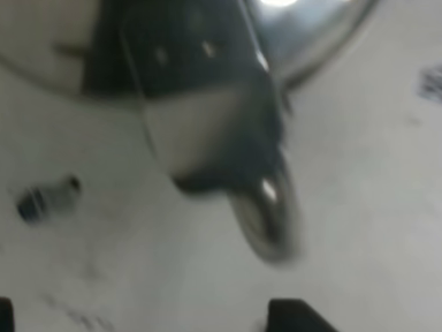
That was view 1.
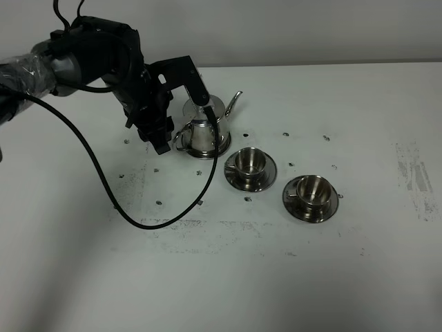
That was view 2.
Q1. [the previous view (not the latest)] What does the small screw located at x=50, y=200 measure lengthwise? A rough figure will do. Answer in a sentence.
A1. It measures roughly 2 cm.

